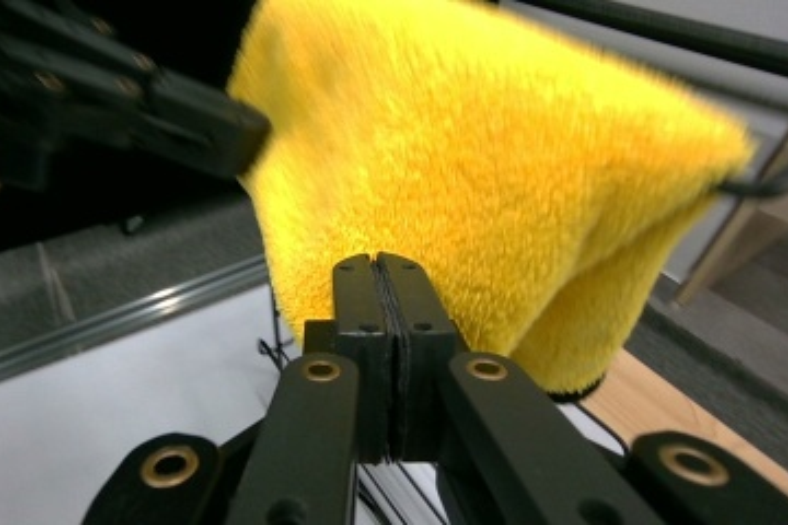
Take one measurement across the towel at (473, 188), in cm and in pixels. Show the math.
Actual span ~ 12.5 cm
Endpoints: (267, 145), (685, 233)
Span in the image = sqrt((685 - 267)**2 + (233 - 145)**2) = 427 px
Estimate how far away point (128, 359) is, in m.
0.377
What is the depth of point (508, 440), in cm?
5.7
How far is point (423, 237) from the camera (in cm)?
11.2
